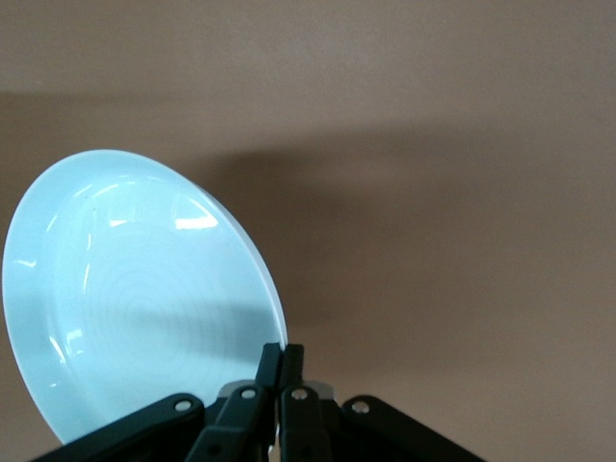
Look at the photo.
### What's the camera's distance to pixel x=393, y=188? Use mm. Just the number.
370

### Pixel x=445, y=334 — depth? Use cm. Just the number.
42.5

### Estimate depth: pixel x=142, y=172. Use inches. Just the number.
6.8

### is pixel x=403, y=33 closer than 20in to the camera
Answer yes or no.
yes

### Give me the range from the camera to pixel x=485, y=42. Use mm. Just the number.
323

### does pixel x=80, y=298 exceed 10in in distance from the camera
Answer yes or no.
no

